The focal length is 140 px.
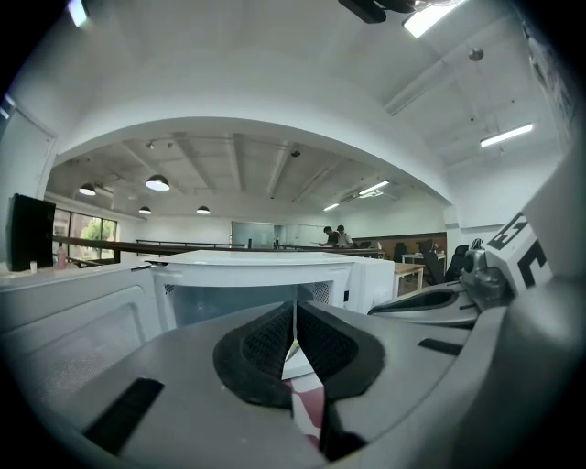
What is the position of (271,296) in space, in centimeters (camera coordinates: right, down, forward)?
(-7.4, 21.0, 43.7)

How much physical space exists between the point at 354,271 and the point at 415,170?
2862mm

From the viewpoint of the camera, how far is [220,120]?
3.244 feet

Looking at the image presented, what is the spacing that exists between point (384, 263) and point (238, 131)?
1.61 m

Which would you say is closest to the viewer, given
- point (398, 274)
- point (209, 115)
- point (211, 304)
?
point (211, 304)

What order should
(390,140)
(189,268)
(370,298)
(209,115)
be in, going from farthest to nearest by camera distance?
1. (390,140)
2. (209,115)
3. (370,298)
4. (189,268)

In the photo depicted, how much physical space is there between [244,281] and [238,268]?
0.02 m

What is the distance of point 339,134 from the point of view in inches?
52.69

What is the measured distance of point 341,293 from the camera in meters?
0.25

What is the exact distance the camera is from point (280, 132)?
4.006ft

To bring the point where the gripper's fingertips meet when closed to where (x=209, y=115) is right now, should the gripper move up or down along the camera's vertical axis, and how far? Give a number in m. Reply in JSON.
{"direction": "up", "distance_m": 1.142}

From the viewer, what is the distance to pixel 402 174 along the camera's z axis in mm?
1840

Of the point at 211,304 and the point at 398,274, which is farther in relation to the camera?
the point at 398,274

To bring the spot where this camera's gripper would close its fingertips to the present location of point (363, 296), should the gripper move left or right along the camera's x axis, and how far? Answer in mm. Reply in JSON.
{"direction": "right", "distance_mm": 126}

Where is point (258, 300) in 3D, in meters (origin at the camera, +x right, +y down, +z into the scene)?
(-0.116, 0.224, 0.427)

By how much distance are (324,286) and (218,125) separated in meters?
1.60

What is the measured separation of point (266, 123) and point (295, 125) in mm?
285

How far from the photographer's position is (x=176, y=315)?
0.17 meters

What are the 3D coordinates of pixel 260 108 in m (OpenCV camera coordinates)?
(-0.329, -1.256, 1.082)

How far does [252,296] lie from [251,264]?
287 millimetres

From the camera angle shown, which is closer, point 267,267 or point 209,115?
point 267,267

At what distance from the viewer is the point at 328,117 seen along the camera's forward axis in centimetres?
131.8

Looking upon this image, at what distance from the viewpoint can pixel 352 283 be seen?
259 millimetres

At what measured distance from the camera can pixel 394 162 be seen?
5.386ft

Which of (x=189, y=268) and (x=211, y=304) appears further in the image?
(x=211, y=304)

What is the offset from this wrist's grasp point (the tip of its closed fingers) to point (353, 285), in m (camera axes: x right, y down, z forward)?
(0.114, 0.051, 0.147)

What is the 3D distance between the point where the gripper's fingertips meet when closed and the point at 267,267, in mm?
109
